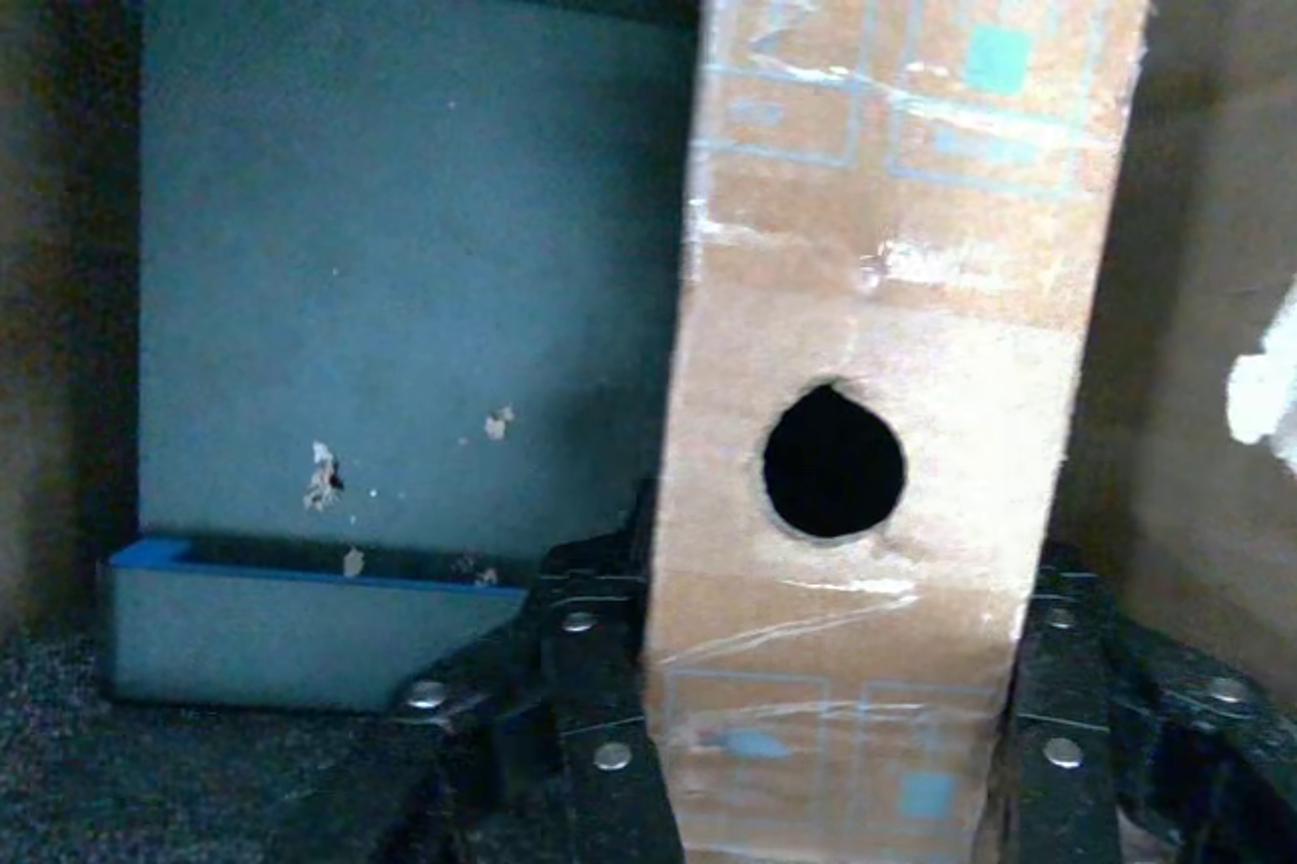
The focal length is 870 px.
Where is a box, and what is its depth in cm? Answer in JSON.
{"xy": [908, 124], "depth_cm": 9.9}
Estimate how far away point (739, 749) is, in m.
0.116
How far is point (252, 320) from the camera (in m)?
0.225
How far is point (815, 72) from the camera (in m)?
0.097
